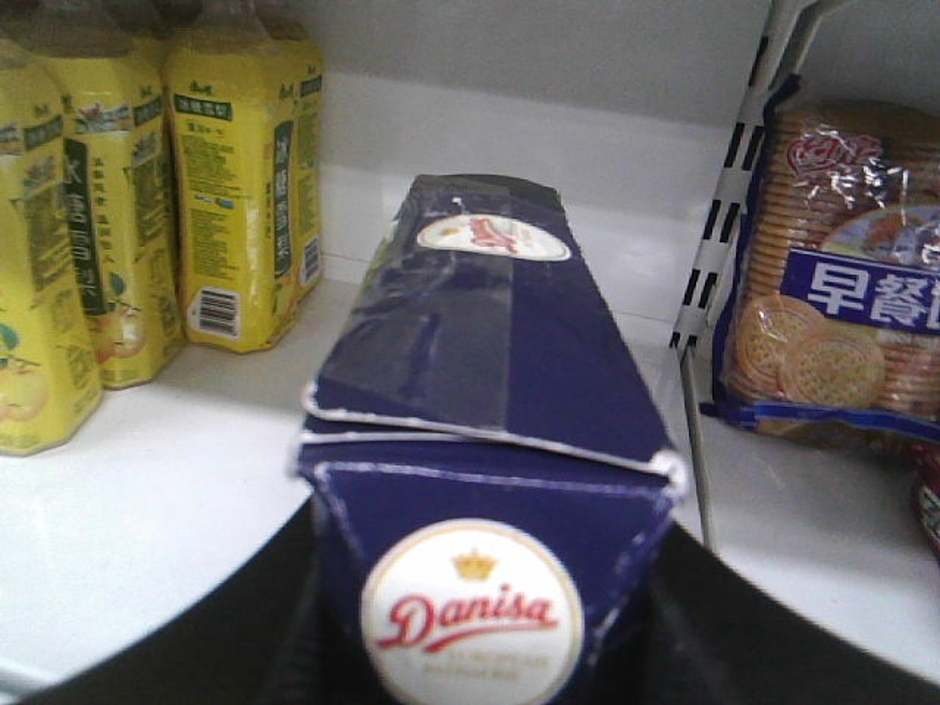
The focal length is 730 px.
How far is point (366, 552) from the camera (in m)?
0.075
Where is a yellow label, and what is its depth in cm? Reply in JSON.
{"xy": [229, 96], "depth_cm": 37.0}
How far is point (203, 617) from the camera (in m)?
0.074
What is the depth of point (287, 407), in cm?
40.1
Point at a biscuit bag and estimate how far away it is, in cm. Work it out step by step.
Location: (50, 385)
Edges: (50, 78), (50, 445)
Apparent size = 445 - 78 = 367 px
Physical size ~ 16.6 cm
Depth = focal length * physical size / apparent size = 730 * 16.6 / 367 = 33.0 cm
